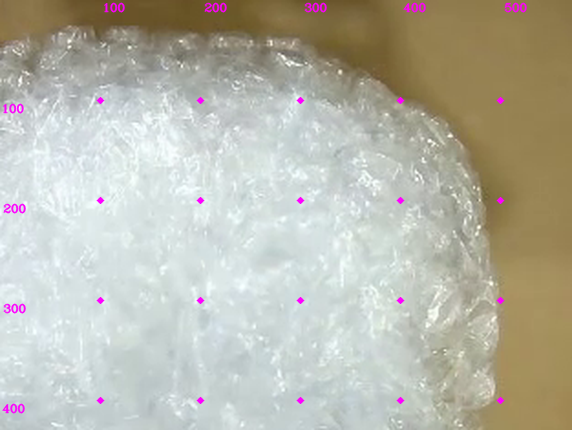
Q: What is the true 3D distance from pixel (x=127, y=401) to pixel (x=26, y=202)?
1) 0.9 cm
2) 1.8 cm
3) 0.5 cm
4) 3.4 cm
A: 4) 3.4 cm
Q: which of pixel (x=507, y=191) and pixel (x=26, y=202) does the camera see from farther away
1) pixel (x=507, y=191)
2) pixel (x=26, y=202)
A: 1) pixel (x=507, y=191)
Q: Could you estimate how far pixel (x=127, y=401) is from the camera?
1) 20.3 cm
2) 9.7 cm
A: 2) 9.7 cm
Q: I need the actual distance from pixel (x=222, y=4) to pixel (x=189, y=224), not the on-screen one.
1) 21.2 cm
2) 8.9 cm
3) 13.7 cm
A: 2) 8.9 cm
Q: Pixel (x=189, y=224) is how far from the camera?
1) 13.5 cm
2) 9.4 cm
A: 2) 9.4 cm
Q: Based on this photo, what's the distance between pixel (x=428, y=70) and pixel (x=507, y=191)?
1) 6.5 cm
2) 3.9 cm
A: 2) 3.9 cm
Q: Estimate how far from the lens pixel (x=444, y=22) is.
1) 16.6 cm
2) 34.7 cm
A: 1) 16.6 cm
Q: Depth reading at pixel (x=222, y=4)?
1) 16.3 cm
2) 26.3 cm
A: 1) 16.3 cm
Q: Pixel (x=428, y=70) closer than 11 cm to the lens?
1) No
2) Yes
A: 1) No
